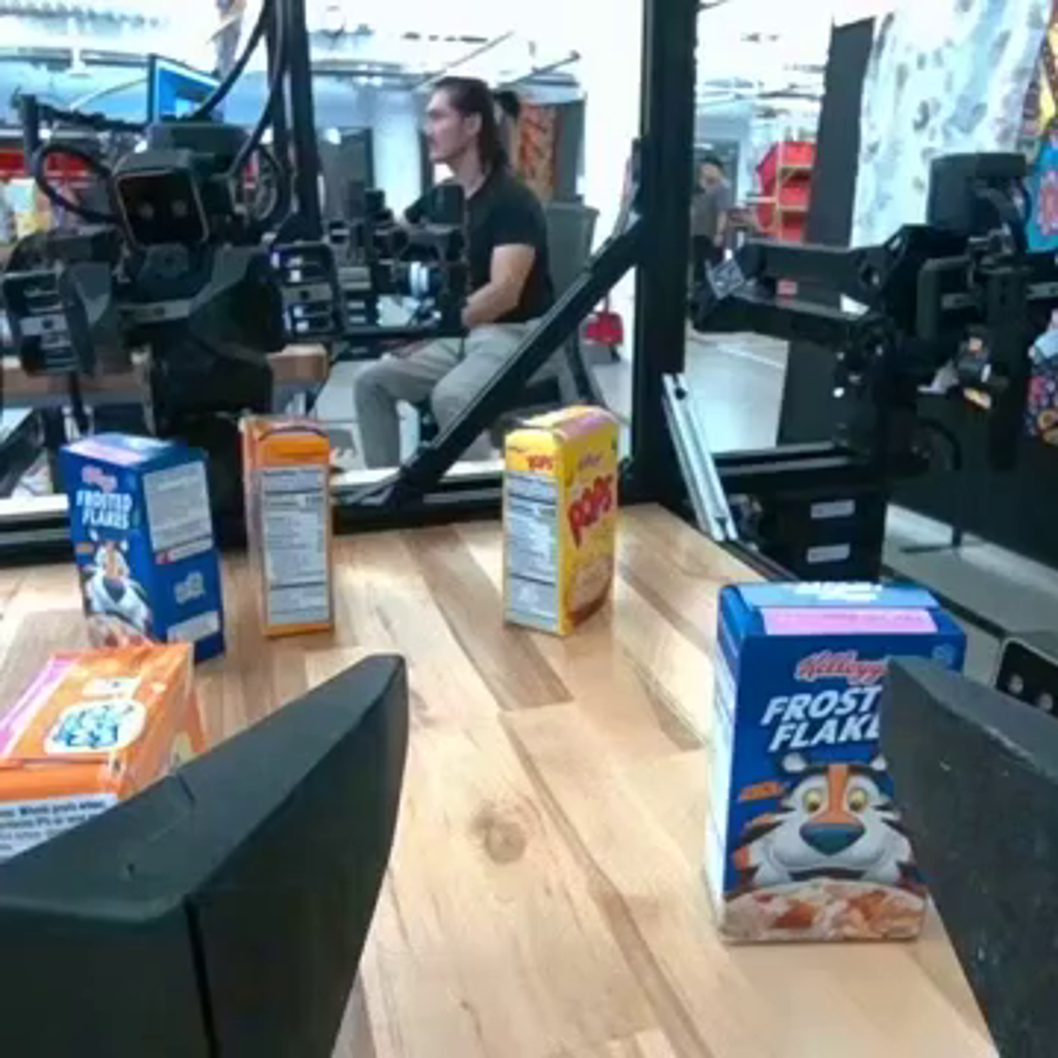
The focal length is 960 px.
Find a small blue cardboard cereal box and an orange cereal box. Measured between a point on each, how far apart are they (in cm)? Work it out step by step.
Small blue cardboard cereal box: pixel (815, 880), depth ≈ 33.1 cm
Orange cereal box: pixel (286, 442), depth ≈ 54.1 cm
Gap across the image ≈ 30.2 cm
Depth gap = 54.1 - 33.1 = 21.0 cm
Straight-line distance = sqrt(gap across the image^2 + depth gap^2) = sqrt(30.2^2 + 21.0^2) = 36.8 cm
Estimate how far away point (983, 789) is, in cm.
8.5
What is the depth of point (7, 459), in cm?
206.5
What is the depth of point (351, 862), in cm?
8.6
